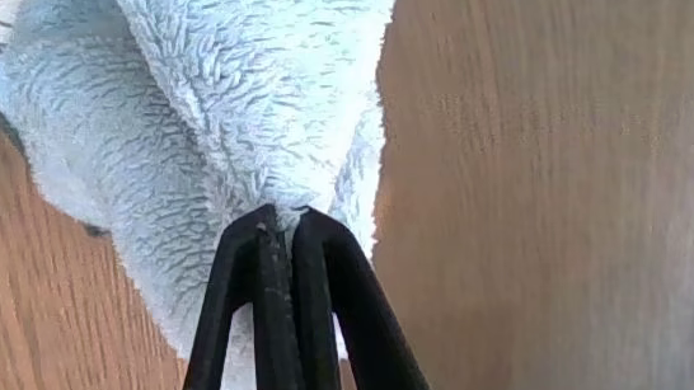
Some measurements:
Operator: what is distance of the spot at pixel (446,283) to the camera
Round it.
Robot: 54 cm
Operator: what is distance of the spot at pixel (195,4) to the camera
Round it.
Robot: 13 cm
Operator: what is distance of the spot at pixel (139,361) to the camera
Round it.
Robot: 50 cm
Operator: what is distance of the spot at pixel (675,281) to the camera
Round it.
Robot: 58 cm
